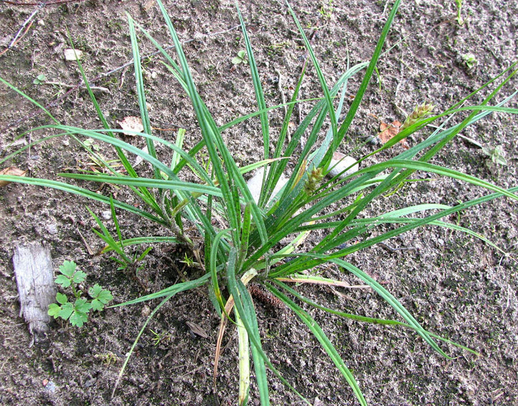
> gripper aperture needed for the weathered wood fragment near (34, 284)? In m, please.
0.025 m
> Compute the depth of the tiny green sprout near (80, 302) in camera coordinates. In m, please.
0.348 m
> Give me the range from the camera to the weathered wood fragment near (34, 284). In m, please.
0.358 m
